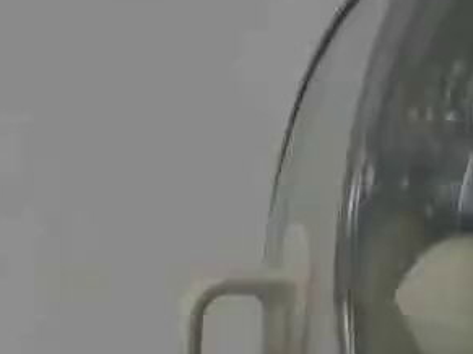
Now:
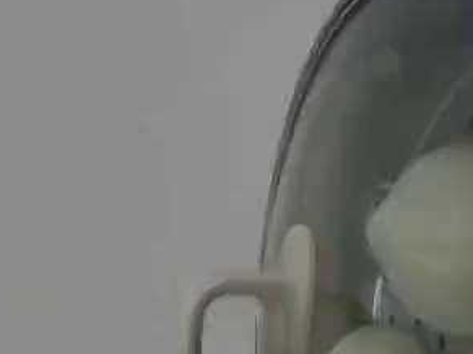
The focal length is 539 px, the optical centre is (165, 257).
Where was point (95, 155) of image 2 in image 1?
[165, 99]
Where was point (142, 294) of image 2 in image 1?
[210, 237]
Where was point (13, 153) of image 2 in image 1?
[86, 98]
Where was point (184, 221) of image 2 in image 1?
[253, 166]
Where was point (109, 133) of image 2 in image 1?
[180, 79]
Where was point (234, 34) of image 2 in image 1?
out of view
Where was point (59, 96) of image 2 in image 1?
[131, 42]
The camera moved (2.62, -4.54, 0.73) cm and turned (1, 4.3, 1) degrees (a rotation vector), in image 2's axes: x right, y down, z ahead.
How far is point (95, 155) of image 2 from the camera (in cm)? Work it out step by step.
In image 1: (165, 99)
Lens distortion: small
With the camera's turn undone = (165, 99) rotated by (-1, -4.3, -1) degrees = (122, 109)
Shift in y = 109 − 155 = -46 px
Pixels from centre = 109 − 257 = -148 px
Depth = (focal length × move down − pixels from centre × move ahead) / shift = (539 × (-4.54) − (-148) × 0.73) / (-46) = (-2447.06 − (-108.04)) / (-46) = -2339.02 / (-46) = 50.8 cm
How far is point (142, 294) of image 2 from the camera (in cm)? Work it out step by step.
In image 1: (210, 237)
Lens distortion: small
With the camera's turn undone = (210, 237) rotated by (-1, -4.3, -1) degrees = (169, 246)
Shift in y = 246 − 294 = -48 px
Pixels from centre = 246 − 257 = -11 px
Depth = (focal length × move down − pixels from centre × move ahead) / shift = (539 × (-4.54) − (-11) × 0.73) / (-48) = (-2447.06 − (-8.03)) / (-48) = -2439.03 / (-48) = 50.8 cm
